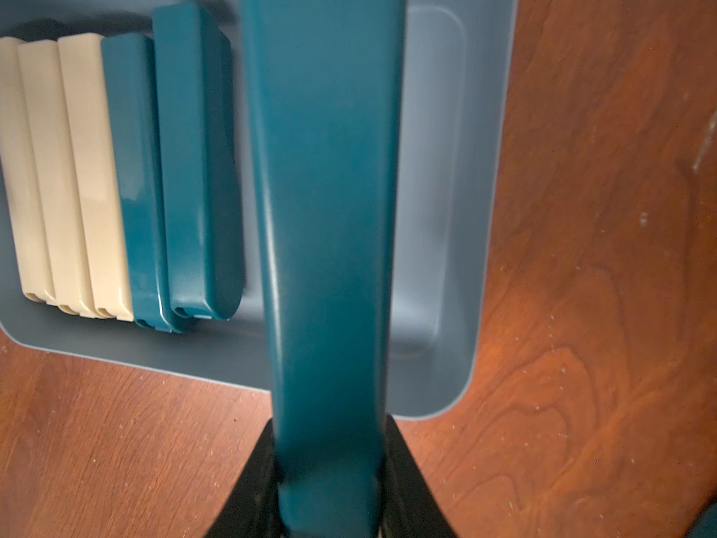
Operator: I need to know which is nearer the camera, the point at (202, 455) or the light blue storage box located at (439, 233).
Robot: light blue storage box located at (439, 233)
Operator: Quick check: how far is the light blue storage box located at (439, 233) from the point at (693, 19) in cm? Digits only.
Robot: 13.3
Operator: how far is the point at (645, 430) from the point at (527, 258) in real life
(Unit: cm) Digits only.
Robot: 10.0
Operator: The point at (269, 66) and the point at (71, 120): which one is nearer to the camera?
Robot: point at (269, 66)
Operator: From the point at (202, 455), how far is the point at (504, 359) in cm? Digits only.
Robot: 20.9
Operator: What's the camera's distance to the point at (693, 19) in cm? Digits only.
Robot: 13.9
